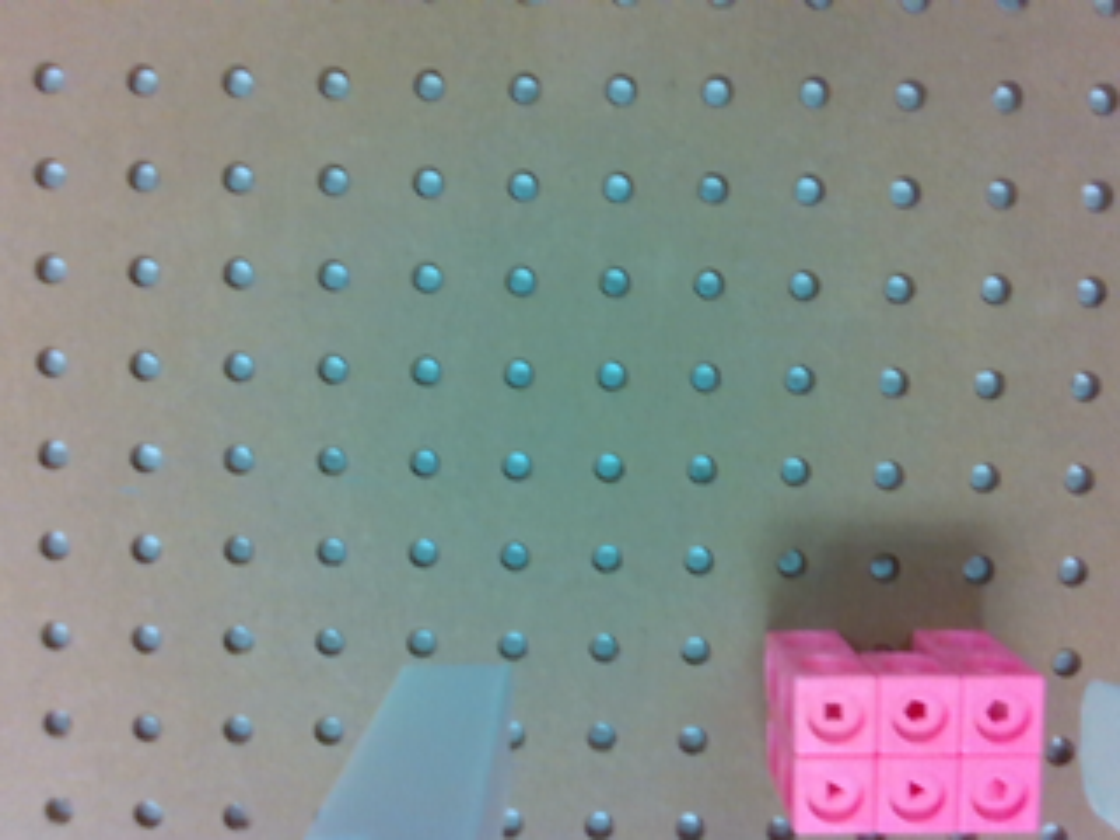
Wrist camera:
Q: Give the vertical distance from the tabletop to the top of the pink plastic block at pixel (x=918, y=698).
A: 4.0 cm
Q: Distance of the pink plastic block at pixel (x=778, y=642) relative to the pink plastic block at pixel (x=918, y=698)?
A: 4.1 cm
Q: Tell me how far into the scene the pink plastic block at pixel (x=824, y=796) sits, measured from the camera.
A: 26.3 cm
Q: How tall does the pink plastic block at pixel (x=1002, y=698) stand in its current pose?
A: 3.9 cm
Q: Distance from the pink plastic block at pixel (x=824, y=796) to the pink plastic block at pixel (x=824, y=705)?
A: 2.2 cm
